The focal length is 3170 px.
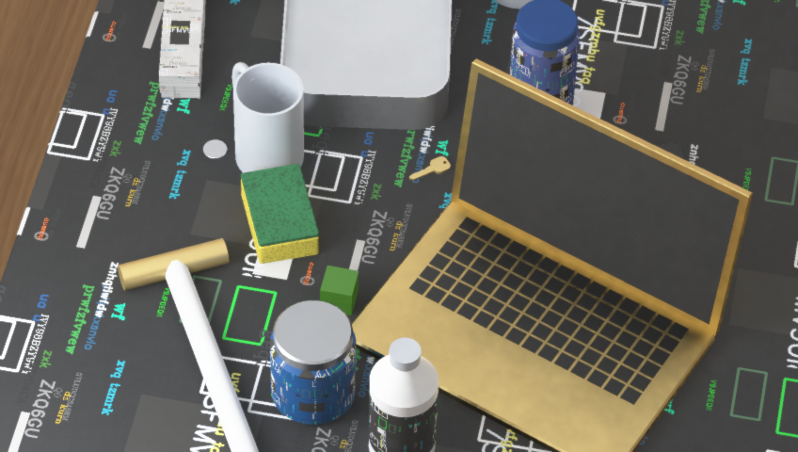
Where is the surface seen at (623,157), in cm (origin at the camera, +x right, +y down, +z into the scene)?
(22.0, -6.7, 311.2)

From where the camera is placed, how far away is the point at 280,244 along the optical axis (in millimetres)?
3223

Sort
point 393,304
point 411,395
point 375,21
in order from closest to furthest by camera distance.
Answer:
point 411,395, point 393,304, point 375,21

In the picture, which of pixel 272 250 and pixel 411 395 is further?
pixel 272 250

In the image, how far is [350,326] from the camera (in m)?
3.07

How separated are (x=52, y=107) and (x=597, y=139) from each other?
4.254 feet

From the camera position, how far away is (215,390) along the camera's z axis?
3115mm

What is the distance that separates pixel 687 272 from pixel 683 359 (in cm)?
8.7

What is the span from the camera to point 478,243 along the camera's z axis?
10.657ft

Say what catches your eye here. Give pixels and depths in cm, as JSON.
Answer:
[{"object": "key", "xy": [433, 167], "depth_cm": 332.3}, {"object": "hammer", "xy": [197, 326], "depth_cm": 316.0}]

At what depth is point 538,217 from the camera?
10.584ft

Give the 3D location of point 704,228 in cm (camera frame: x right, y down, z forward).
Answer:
(29.9, 0.2, 310.6)

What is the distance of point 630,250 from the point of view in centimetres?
318.1

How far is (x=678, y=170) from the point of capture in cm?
308.1

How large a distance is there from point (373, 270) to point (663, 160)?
342mm

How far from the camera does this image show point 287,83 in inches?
129.23

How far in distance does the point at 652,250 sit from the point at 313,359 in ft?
1.22

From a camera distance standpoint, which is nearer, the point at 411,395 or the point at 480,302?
the point at 411,395
